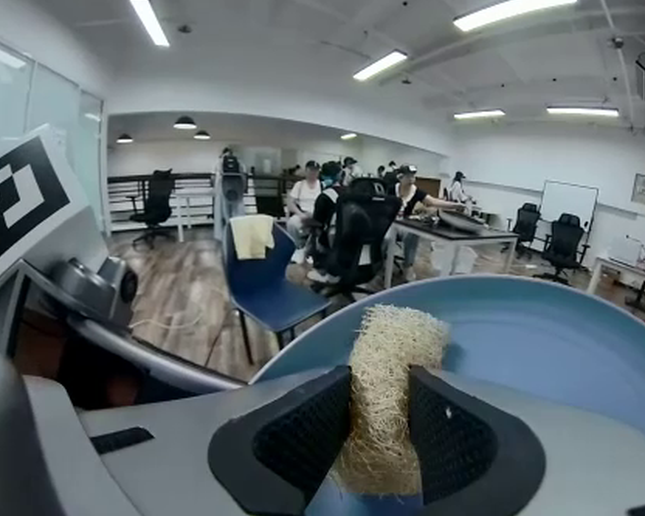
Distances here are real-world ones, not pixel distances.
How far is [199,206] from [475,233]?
14.981ft

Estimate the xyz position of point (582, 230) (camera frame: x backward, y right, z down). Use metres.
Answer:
(-2.054, 3.652, -0.415)

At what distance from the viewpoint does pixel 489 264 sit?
126.89 inches

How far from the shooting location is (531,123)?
139.43 inches

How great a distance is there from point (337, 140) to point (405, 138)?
5.677 ft

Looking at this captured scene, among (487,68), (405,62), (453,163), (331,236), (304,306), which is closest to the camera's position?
(304,306)

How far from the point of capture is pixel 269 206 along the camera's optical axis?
564.5 centimetres

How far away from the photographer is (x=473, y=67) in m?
2.916

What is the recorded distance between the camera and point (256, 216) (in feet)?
4.358

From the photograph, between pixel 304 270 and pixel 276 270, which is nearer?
pixel 276 270

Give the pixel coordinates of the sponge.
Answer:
(383, 378)

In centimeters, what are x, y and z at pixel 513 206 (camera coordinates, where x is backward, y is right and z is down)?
(-428.9, 446.0, -125.3)

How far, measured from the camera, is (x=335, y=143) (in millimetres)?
5539

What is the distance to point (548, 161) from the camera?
11.011 feet

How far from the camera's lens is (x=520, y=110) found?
11.086ft

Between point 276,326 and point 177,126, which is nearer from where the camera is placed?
point 276,326

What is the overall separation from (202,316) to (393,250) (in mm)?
1806

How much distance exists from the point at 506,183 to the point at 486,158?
92.7 cm
